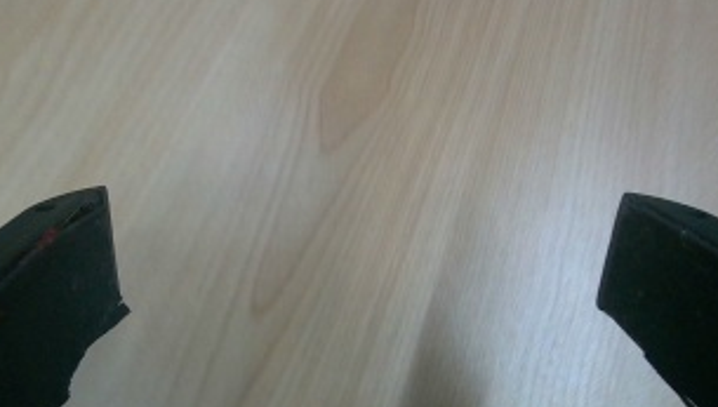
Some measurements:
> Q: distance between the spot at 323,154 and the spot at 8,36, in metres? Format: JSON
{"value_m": 0.145}
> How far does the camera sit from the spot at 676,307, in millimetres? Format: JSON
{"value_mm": 80}
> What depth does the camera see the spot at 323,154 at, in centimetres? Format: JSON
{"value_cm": 17.3}
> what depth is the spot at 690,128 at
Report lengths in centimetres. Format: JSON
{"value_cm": 17.9}
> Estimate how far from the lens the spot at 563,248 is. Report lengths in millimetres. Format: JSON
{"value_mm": 160}
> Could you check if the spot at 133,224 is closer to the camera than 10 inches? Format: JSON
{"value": true}
